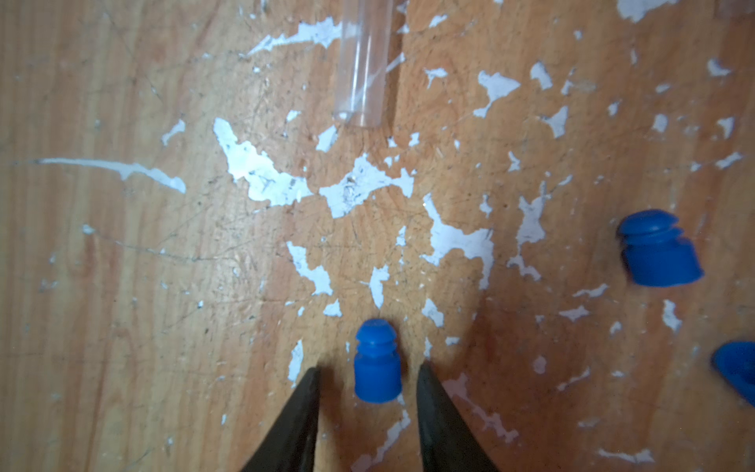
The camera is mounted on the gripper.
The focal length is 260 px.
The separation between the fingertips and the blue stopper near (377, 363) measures 0.6 in.
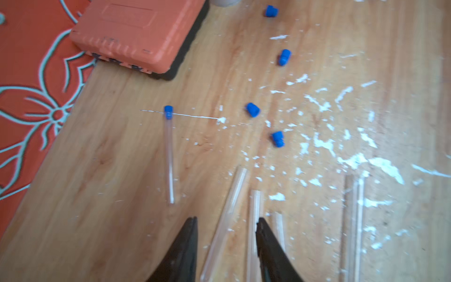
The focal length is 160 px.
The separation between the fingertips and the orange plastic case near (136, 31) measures 13.8 in.
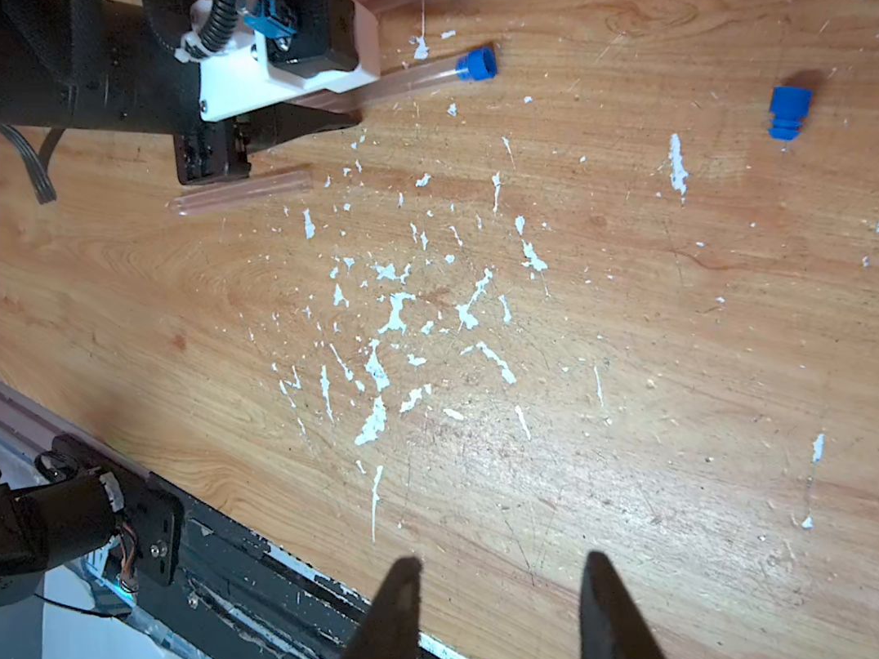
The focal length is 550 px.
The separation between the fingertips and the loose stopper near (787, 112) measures 8.9 in.
